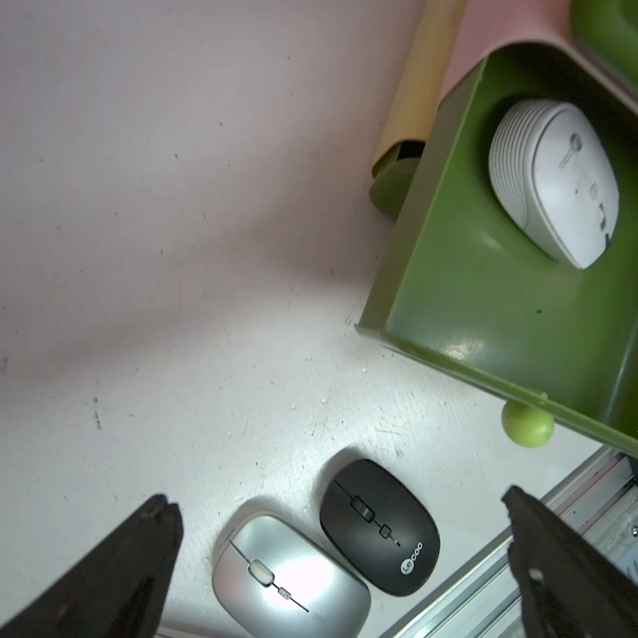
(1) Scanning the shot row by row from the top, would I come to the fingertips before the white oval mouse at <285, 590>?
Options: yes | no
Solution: yes
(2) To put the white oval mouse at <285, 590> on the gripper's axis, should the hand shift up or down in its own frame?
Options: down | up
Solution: down
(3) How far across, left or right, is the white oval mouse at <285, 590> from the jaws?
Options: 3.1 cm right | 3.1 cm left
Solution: 3.1 cm left
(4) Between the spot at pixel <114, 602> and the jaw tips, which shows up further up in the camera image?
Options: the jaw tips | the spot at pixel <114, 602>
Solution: the jaw tips
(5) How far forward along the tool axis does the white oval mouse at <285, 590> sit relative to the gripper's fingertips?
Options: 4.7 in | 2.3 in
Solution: 2.3 in
